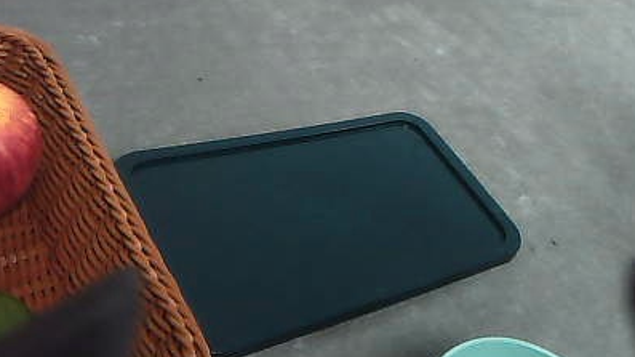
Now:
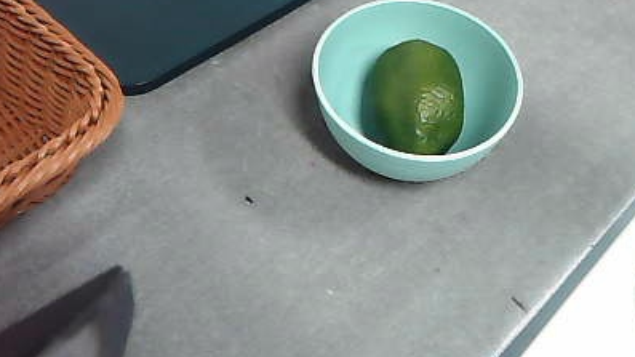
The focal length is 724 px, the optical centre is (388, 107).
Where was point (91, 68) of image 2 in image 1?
[191, 339]
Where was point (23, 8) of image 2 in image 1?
[139, 246]
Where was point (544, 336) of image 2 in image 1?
out of view
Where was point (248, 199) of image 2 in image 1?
out of view
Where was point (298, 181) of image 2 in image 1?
out of view
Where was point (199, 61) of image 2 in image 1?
[282, 340]
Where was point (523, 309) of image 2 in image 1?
out of view
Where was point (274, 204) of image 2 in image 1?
out of view
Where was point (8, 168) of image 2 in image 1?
out of view
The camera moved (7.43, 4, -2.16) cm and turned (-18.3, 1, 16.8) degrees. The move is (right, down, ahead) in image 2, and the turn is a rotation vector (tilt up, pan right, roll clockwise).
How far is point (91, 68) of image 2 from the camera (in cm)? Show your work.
In image 1: (191, 339)
Lens distortion: small
Corrected for the turn = (191, 339) rotated by (18.3, -1, -16.8) degrees = (228, 149)
Shift in x = 228 - 91 = 137 px
Pixels from centre = 228 - 388 = -160 px
Depth = (focal length * move right - pixels from centre * move ahead) / shift = (724 * 7.43 - (-160) * (-2.16)) / 137 = (5379.32 - 345.6) / 137 = 5033.72 / 137 = 36.7 cm
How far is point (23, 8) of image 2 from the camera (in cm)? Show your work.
In image 1: (139, 246)
Lens distortion: small
Corrected for the turn = (139, 246) rotated by (18.3, -1, -16.8) degrees = (148, 83)
Shift in x = 148 - 23 = 125 px
Pixels from centre = 148 - 388 = -240 px
Depth = (focal length * move right - pixels from centre * move ahead) / shift = (724 * 7.43 - (-240) * (-2.16)) / 125 = (5379.32 - 518.4) / 125 = 4860.92 / 125 = 38.9 cm
